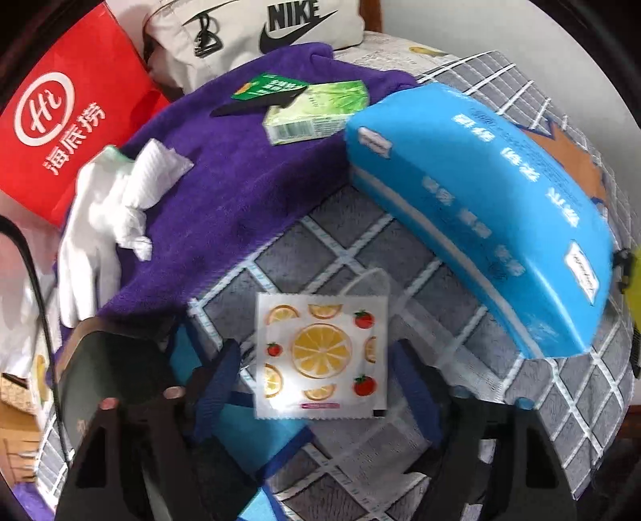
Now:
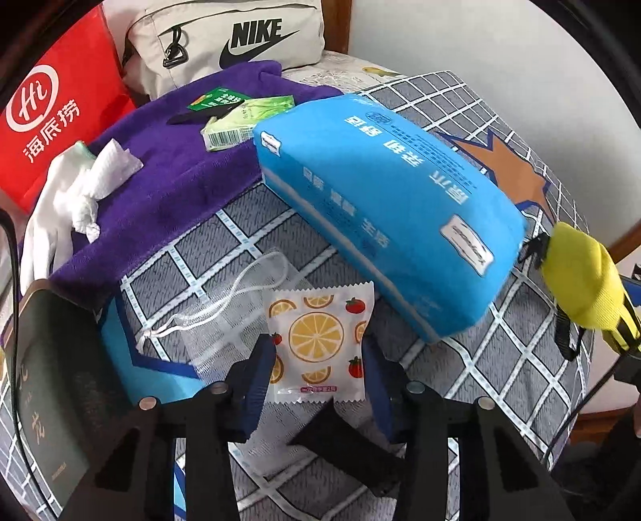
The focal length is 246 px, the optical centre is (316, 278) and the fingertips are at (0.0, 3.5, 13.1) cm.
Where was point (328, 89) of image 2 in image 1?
[400, 74]
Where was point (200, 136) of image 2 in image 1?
[261, 129]
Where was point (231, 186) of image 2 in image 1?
[316, 189]
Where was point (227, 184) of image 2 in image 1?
[314, 188]
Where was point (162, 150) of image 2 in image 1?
[213, 147]
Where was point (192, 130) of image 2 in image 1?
[244, 121]
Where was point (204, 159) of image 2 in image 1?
[274, 156]
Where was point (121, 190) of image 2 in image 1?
[170, 196]
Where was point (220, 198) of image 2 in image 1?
[304, 202]
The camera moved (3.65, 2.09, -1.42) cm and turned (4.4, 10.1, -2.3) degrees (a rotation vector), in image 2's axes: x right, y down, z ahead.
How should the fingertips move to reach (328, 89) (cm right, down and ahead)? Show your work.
In image 1: (400, 74)
Lens distortion: too large to triangulate
Depth ≈ 16.9 cm
Right of the camera ≈ 1.1 cm
Down from the camera ≈ -16.6 cm
Offset = (right, down, depth) - fingertips = (1.1, -16.6, 16.9) - (0.0, 3.5, 13.1) = (1.1, -20.1, 3.8) cm
If I closed now, would that point be between the fingertips? no
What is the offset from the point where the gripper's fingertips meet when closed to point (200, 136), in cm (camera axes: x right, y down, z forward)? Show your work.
In image 1: (261, 129)
Lens distortion: too large to triangulate
Depth ≈ 19.3 cm
Right of the camera ≈ -11.3 cm
Down from the camera ≈ -13.9 cm
Offset = (right, down, depth) - fingertips = (-11.3, -13.9, 19.3) - (0.0, 3.5, 13.1) = (-11.3, -17.4, 6.2) cm
If I closed now, would that point be between the fingertips? no
